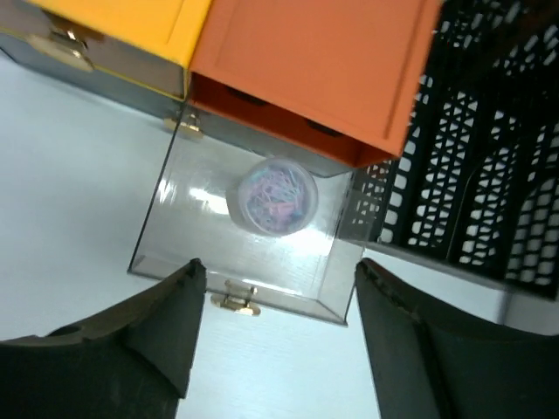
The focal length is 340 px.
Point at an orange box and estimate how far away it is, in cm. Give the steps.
Location: (320, 74)
Edges: (202, 33), (415, 89)
Size in the image = √((415 - 202)² + (89 - 33)²) = 220 px
Real size ≈ 16.0 cm
Distance = focal length · real size / size in the image = 340 · 16.0 / 220 = 24.7 cm
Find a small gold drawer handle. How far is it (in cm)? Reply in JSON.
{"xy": [61, 45], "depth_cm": 21.9}
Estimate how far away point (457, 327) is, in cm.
7.2
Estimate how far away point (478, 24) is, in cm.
36.7
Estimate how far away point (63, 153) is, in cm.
32.9
